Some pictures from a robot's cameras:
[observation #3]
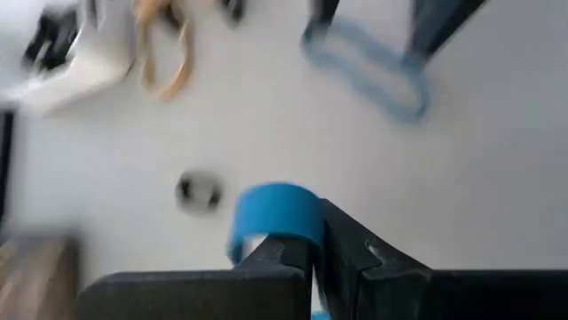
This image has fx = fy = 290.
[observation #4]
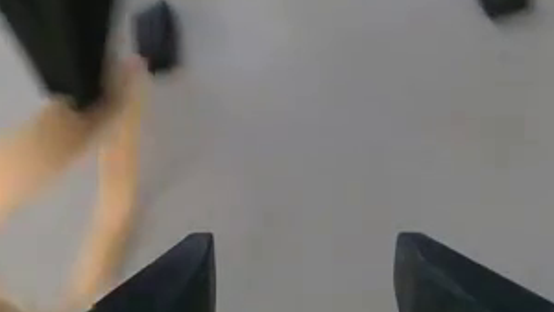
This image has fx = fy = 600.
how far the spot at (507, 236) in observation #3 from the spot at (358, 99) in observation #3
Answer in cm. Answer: The estimated distance from the spot at (358, 99) in observation #3 to the spot at (507, 236) in observation #3 is 18.0 centimetres.
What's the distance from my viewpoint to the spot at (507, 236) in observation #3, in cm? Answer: The spot at (507, 236) in observation #3 is at a depth of 24.2 centimetres.
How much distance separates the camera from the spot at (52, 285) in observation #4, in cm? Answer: The depth at the spot at (52, 285) in observation #4 is 25.6 centimetres.
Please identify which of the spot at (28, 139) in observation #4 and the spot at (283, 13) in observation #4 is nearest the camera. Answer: The spot at (28, 139) in observation #4 and the spot at (283, 13) in observation #4 differ in depth, and the closer of them is the spot at (28, 139) in observation #4.
